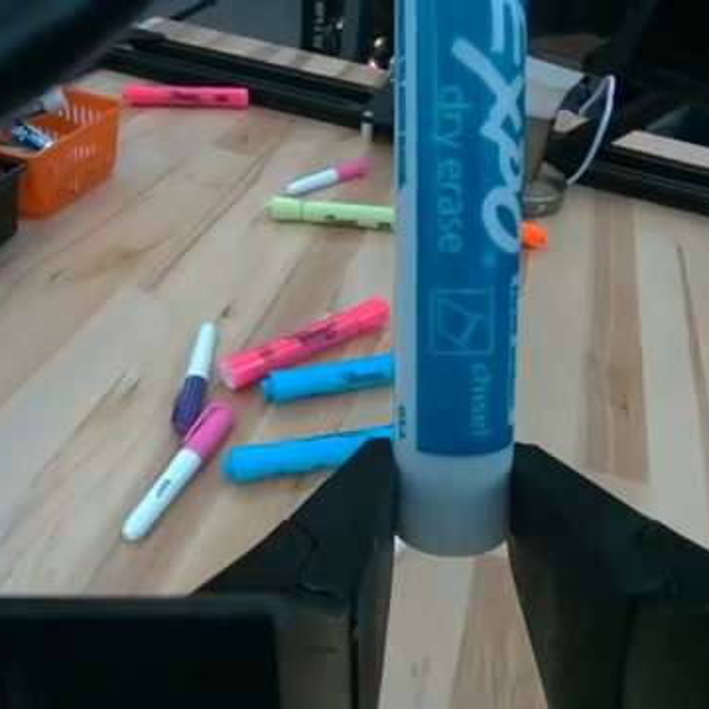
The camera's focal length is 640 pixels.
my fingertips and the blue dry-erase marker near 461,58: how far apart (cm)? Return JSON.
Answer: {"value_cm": 6.4}
